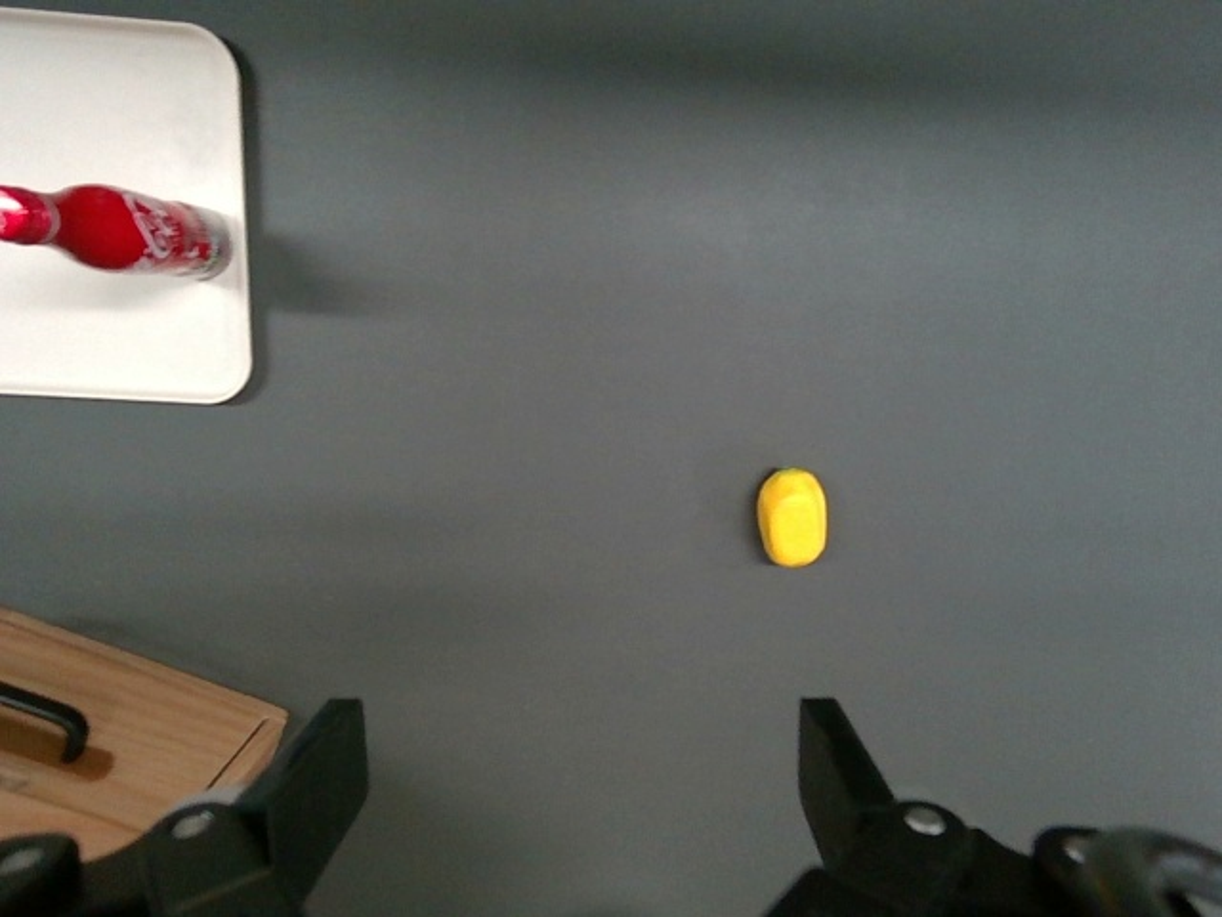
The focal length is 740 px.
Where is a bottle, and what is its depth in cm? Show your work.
Location: (107, 228)
Opposite edges: (105, 268), (122, 189)
Size in the image = √((122 - 105)² + (268 - 189)²) = 81 px
Real size ≈ 4.8 cm
Depth = focal length · real size / size in the image = 740 · 4.8 / 81 = 43.9 cm
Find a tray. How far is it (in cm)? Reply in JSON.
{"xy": [128, 104], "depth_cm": 52.2}
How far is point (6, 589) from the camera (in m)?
0.589
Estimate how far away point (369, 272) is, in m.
0.553
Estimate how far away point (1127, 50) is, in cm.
54.8
